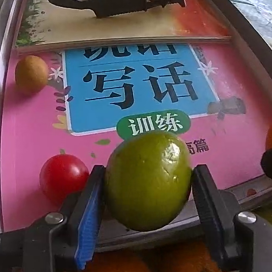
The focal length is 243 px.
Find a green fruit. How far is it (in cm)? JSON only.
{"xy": [148, 180], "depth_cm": 9.7}
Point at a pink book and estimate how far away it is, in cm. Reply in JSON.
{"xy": [138, 117], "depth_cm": 16.6}
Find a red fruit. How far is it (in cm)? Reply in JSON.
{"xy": [61, 178], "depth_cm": 10.6}
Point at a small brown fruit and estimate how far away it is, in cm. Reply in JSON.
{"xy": [32, 74], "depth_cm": 14.8}
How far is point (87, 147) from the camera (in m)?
0.146
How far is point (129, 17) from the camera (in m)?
0.217
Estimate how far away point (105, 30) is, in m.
0.202
